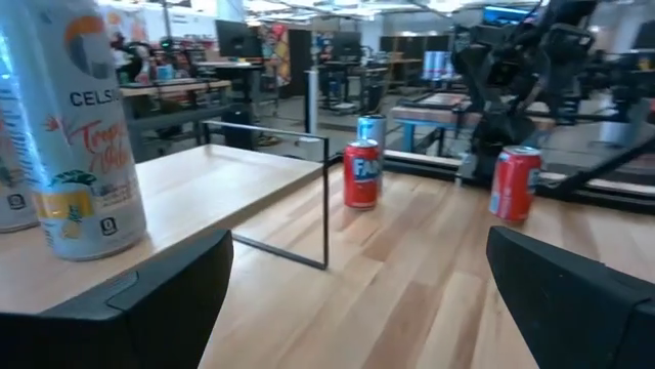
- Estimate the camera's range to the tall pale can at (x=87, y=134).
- Looks like 7.2 inches.
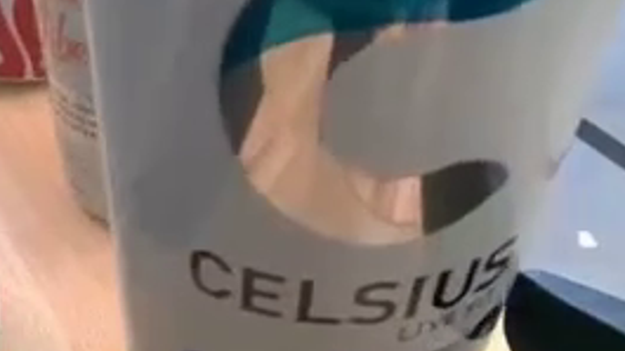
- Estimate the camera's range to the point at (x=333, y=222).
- Looks like 3.0 inches.
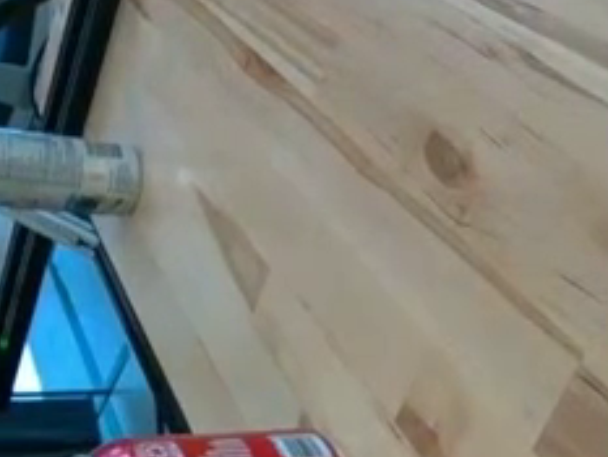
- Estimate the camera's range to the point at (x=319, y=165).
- Looks like 17.8 inches.
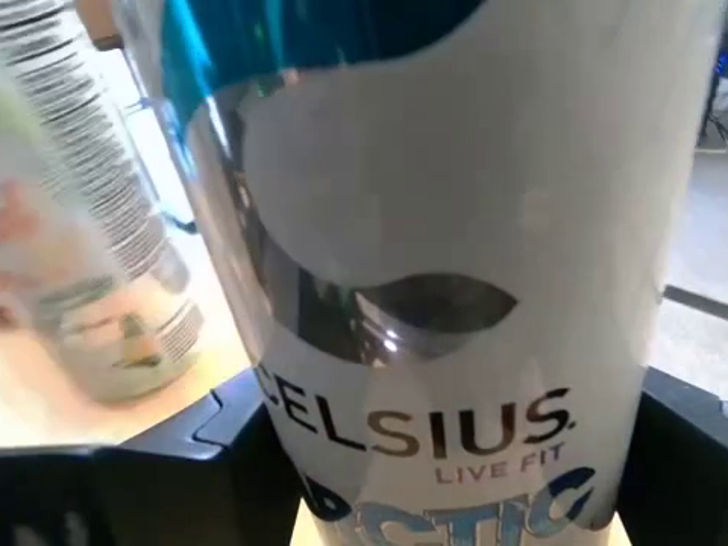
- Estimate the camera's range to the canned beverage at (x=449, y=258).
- Looks like 1.8 inches.
